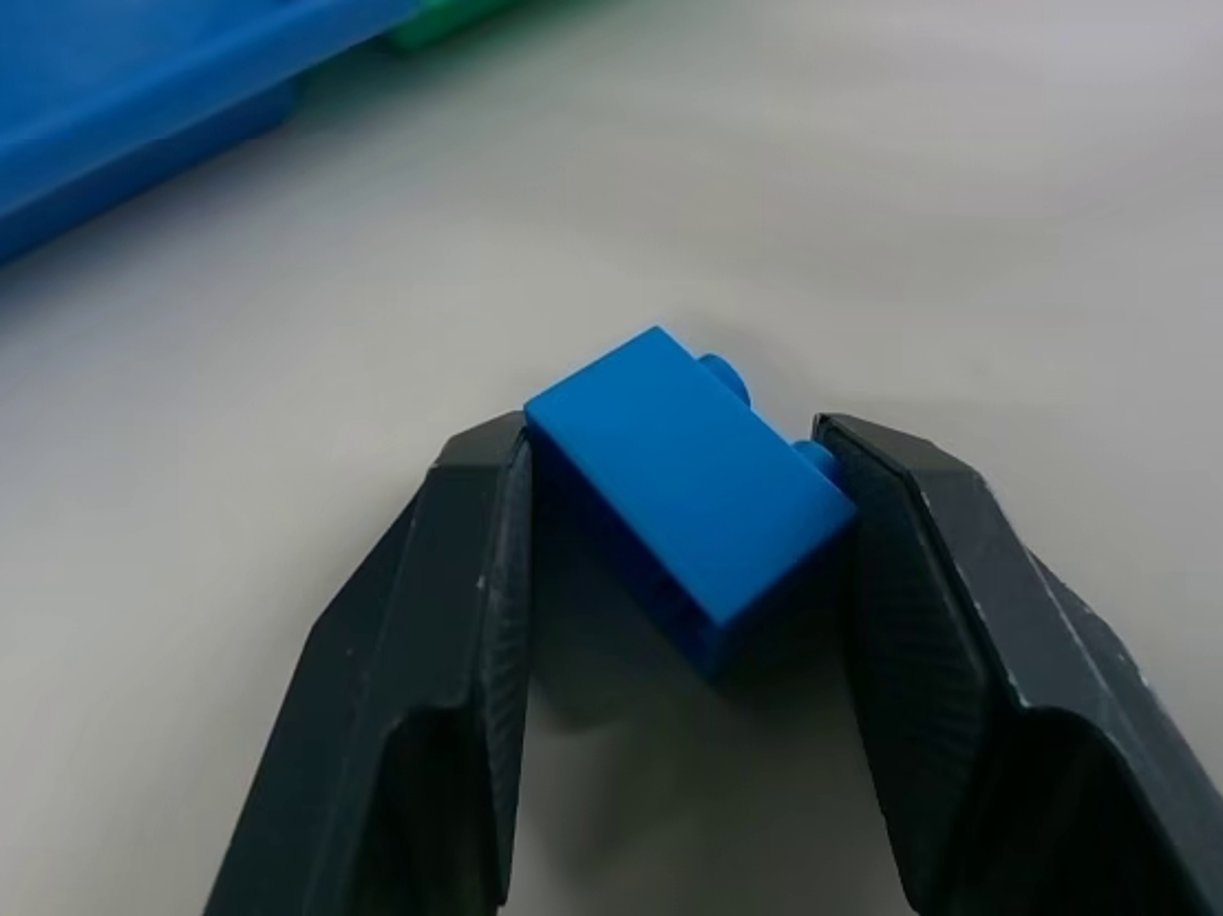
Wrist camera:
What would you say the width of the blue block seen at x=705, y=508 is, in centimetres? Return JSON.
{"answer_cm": 2.1}
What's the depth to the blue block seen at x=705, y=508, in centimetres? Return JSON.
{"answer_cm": 8.7}
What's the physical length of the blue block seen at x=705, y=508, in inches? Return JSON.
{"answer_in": 1.3}
